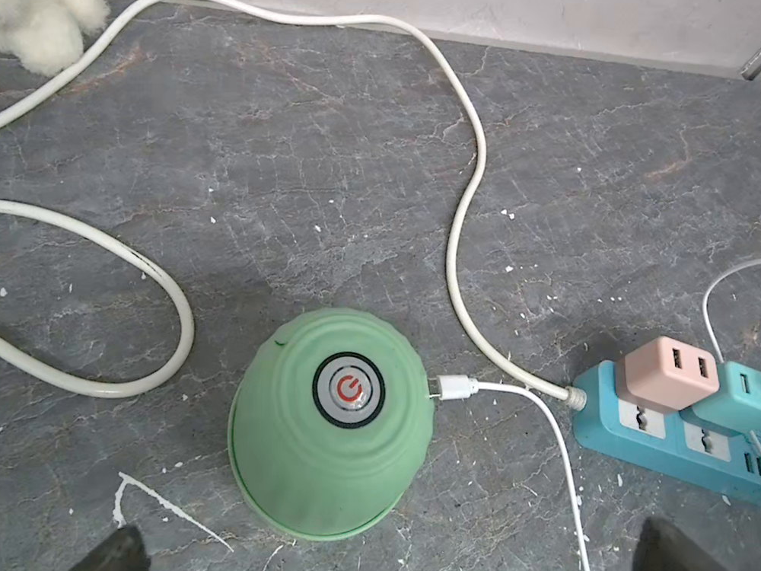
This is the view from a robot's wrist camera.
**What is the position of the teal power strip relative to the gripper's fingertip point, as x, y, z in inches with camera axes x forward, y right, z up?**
(9.4, 7.1, -2.3)

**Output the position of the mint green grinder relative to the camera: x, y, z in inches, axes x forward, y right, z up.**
(7.8, -0.9, -2.1)

